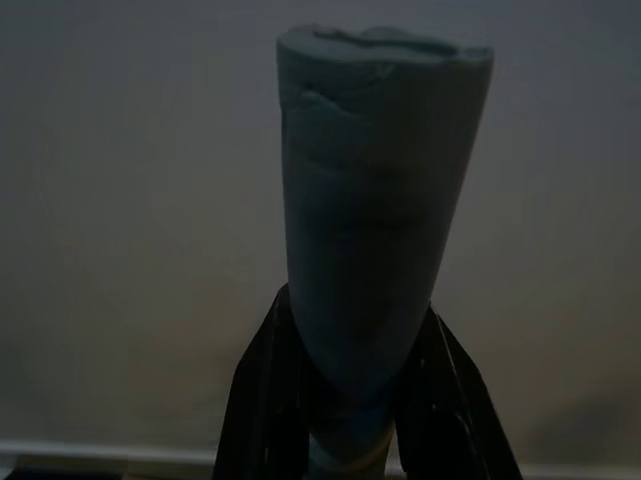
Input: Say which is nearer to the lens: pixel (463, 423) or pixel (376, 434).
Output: Pixel (463, 423).
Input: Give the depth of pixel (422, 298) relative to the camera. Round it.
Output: ~7 centimetres.
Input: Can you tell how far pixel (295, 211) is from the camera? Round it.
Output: ~6 centimetres.
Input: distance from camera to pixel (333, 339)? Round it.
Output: ~7 centimetres.
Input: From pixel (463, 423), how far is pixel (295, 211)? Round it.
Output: ~4 centimetres.
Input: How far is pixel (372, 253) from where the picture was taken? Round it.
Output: ~6 centimetres.
